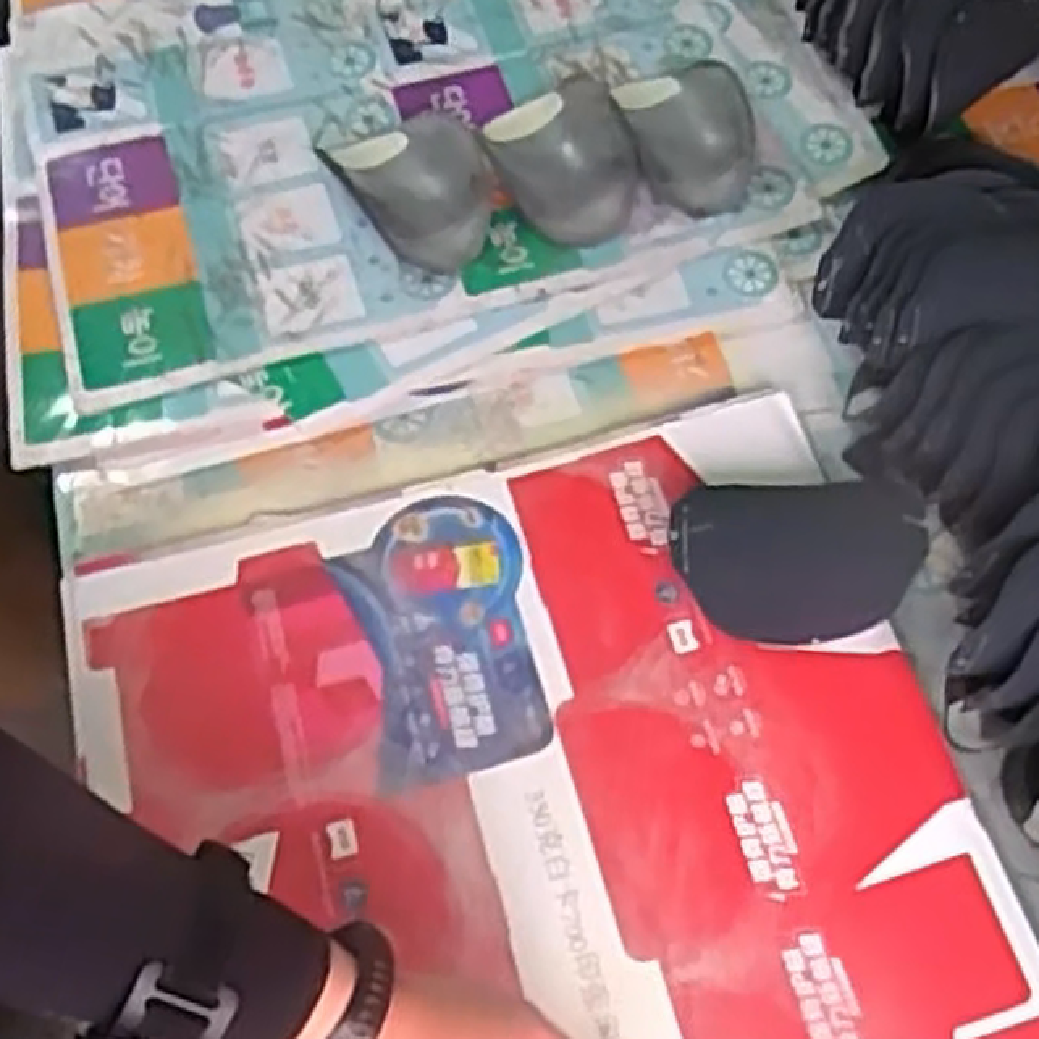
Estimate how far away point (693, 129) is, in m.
0.957
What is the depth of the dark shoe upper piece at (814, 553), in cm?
75.2
